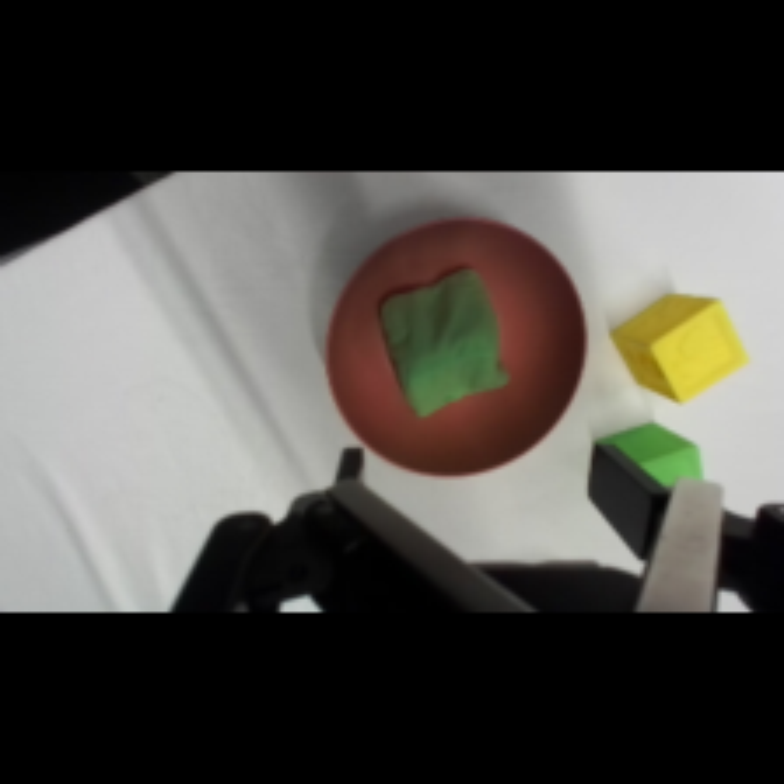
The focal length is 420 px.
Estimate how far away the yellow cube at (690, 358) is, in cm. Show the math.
Physical size ≈ 6.9 cm
Opposite edges: (657, 307), (708, 386)
Size in the image = sqrt((708 - 657)^2 + (386 - 307)^2) = 94 px
Distance = focal length * physical size / size in the image = 420 * 6.9 / 94 = 30.8 cm
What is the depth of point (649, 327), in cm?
31.7
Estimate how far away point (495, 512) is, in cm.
38.8
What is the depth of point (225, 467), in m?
0.362
